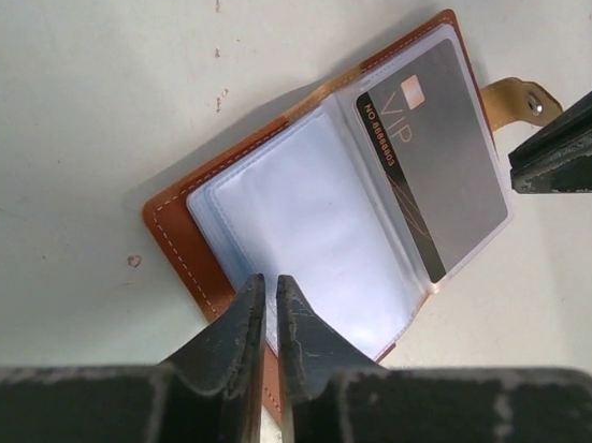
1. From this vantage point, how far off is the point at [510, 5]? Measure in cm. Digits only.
23.3
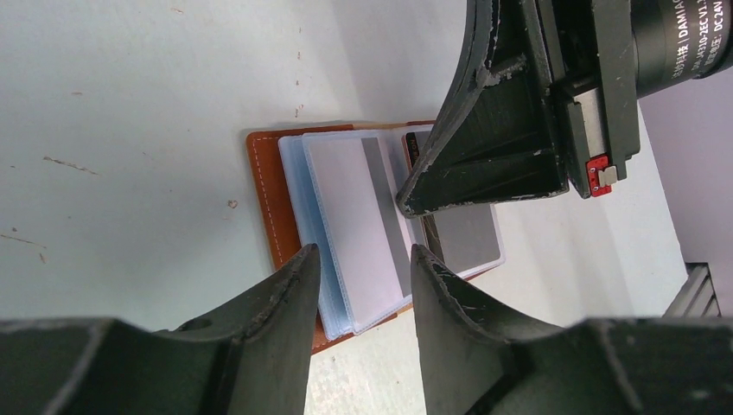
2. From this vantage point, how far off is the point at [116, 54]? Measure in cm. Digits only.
14.4
